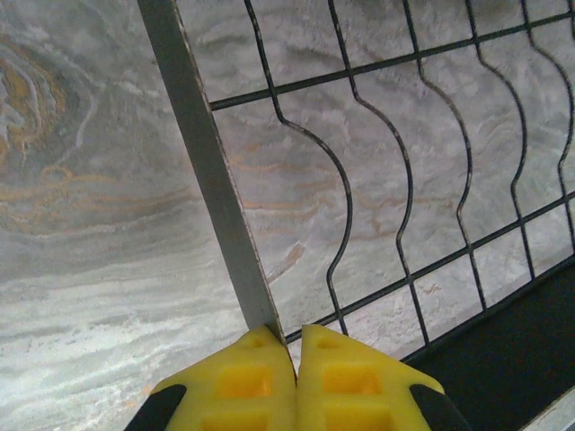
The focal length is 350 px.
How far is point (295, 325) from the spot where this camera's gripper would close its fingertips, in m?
0.077

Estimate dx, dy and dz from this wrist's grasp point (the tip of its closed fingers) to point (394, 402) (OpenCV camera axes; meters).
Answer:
(0.016, -0.004, -0.035)

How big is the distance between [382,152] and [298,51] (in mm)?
64

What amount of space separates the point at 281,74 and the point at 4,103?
10.6 cm

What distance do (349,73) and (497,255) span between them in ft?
0.473

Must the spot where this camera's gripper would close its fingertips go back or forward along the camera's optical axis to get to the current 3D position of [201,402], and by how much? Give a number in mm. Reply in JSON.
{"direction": "back", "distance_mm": 35}

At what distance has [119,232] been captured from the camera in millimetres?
137

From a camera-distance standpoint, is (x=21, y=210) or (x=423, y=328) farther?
(x=423, y=328)

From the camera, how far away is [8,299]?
12.4 cm

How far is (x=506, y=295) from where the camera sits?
22.2 cm

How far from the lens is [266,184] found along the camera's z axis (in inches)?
6.25

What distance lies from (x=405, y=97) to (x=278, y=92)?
2.81 inches

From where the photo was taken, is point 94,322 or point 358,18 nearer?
point 94,322

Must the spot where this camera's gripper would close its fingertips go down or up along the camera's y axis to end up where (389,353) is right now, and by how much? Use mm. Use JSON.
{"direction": "down", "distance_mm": 39}

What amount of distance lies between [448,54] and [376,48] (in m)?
0.048

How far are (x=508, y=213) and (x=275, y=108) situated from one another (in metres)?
0.163

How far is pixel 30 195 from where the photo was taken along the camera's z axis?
0.412 feet

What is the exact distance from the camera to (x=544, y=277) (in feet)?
0.765

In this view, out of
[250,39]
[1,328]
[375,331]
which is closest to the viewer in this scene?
[1,328]

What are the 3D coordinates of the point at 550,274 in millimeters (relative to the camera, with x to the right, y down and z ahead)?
(174, 39, 235)

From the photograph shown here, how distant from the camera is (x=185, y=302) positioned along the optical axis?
0.148 metres

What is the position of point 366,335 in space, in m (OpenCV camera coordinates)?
(0.039, 0.062, 0.183)

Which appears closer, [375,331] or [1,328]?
[1,328]

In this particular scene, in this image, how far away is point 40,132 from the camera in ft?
0.412

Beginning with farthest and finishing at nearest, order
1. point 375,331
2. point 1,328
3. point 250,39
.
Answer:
point 375,331, point 250,39, point 1,328

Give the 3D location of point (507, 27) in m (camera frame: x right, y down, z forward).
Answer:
(0.131, -0.115, 0.211)

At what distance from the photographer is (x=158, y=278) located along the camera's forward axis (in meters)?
0.143
